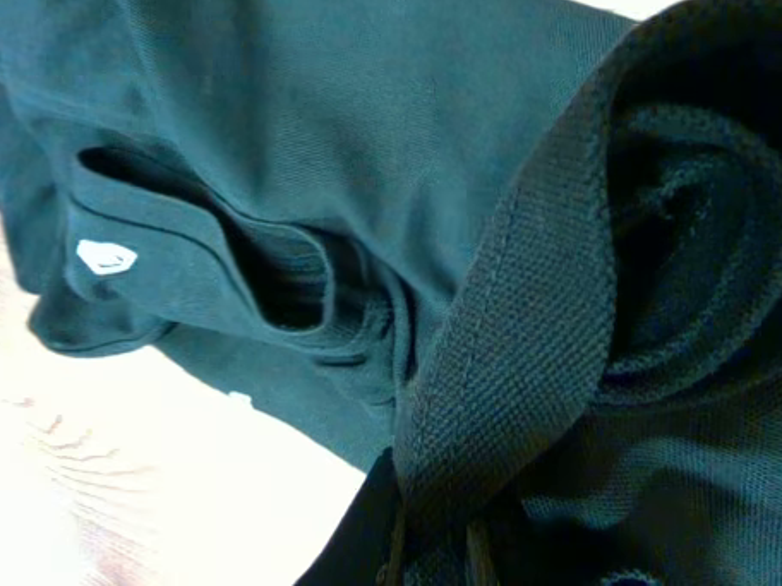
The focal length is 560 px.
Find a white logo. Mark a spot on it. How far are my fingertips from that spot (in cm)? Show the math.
Where the fingertips would meet: pixel (433, 479), depth ≈ 9.5 cm
White logo: pixel (108, 259), depth ≈ 20.6 cm
Forward = object depth − fingertip depth = 20.6 − 9.5 = 11.1 cm
Right of the fingertips ≈ -12.1 cm
Down from the fingertips ≈ -4.1 cm
Distance = √(forward² + right² + down²) = √(11.1² + (-12.1)² + (-4.1)²) = 16.9 cm
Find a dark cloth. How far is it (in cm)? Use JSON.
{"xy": [566, 249], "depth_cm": 7.6}
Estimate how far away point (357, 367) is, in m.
0.181
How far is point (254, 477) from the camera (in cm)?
26.2
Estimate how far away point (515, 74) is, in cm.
14.9
